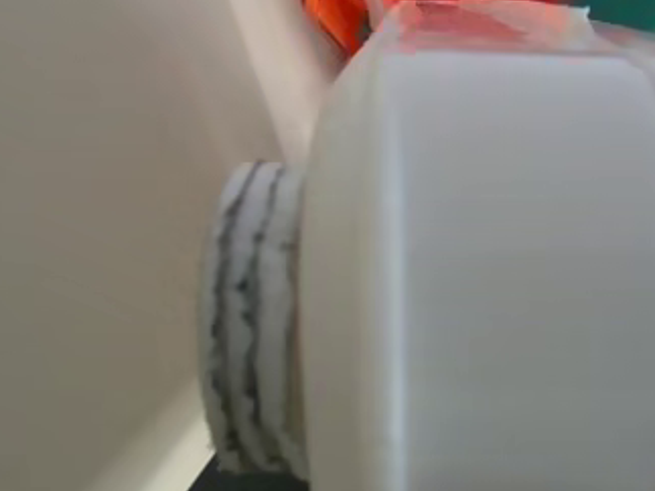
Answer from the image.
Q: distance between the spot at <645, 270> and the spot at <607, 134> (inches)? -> ~0.4 inches
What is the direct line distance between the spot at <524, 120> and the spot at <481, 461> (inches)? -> ~1.0 inches
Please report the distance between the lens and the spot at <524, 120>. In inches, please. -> ~2.4 inches
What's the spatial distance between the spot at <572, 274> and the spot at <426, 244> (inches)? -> ~0.4 inches
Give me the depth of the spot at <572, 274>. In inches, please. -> ~2.1 inches
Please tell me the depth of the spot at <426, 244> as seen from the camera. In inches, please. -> ~2.2 inches
